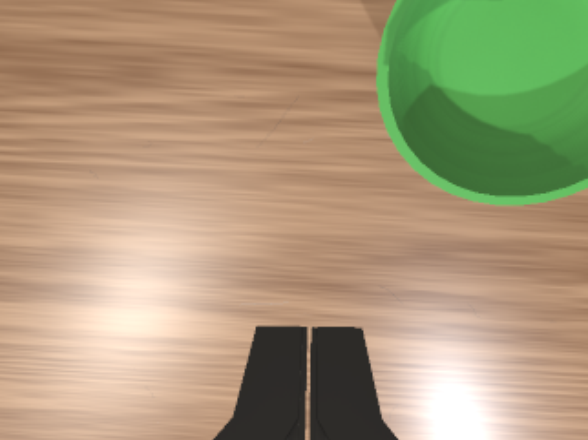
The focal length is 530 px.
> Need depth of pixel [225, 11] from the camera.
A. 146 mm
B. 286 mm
A.
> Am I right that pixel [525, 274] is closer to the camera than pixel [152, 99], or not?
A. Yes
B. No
B.
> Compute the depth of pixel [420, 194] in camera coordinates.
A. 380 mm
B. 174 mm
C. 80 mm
B.
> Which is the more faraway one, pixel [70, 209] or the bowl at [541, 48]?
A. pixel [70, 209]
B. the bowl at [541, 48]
A.
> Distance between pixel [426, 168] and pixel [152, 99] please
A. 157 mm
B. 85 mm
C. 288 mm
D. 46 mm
B.
